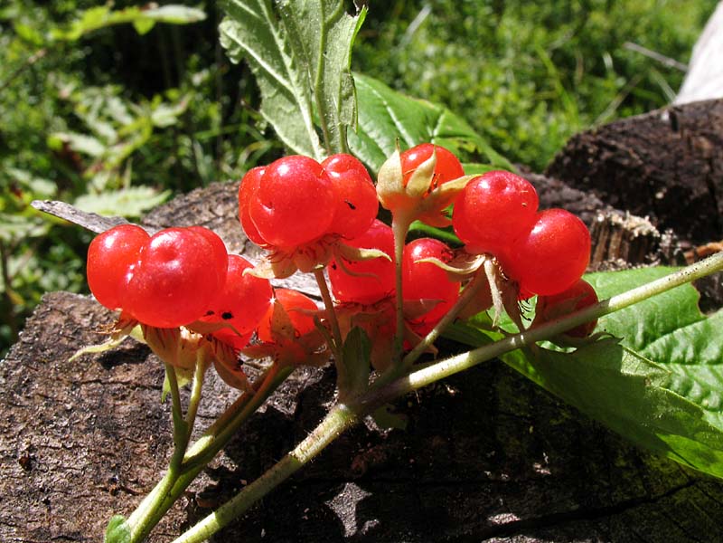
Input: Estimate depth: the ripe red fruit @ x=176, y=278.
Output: Depth: 9.5 cm.
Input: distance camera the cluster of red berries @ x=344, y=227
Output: I'd say 10.0 cm.
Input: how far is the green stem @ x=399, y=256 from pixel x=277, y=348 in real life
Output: Roughly 1.5 cm in a straight line.
